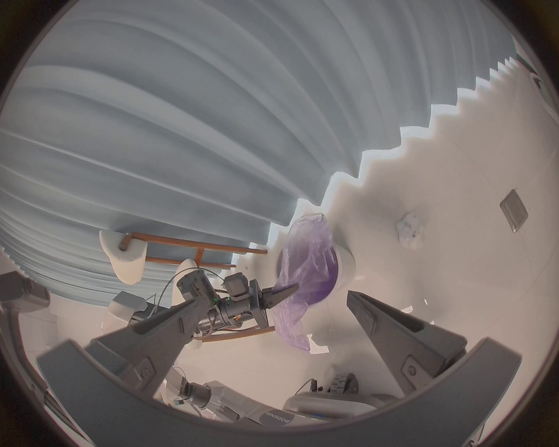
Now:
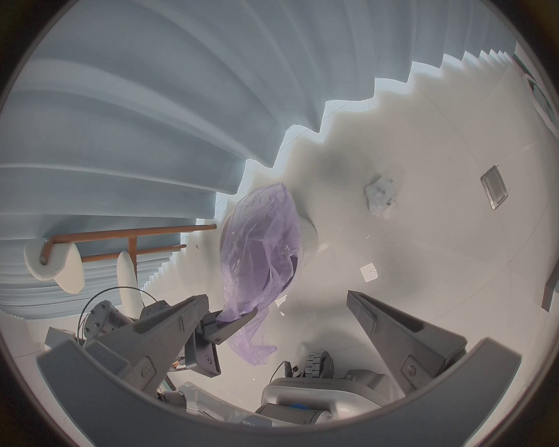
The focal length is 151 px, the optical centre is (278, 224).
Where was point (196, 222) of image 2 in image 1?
[250, 245]
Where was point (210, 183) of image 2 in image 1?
[267, 214]
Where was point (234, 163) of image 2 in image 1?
[289, 202]
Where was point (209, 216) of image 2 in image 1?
[262, 242]
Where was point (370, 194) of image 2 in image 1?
[400, 228]
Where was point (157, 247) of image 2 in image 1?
[210, 263]
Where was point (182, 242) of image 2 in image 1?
[232, 262]
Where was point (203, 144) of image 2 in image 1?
[268, 185]
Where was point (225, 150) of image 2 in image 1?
[283, 190]
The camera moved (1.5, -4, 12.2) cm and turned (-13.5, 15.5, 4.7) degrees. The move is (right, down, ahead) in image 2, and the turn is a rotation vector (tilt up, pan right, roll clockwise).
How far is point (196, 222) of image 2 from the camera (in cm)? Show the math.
Same point in image 1: (250, 245)
Lens distortion: too large to triangulate
Estimated depth ≈ 74.6 cm
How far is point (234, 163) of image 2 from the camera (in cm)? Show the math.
Same point in image 1: (289, 202)
Lens distortion: small
With the camera's turn undone = (289, 202) rotated by (13.5, -15.5, -4.7) degrees = (243, 163)
Shift in x = 243 − 234 = 9 px, too small to triangulate
Estimated depth ≈ 55.0 cm
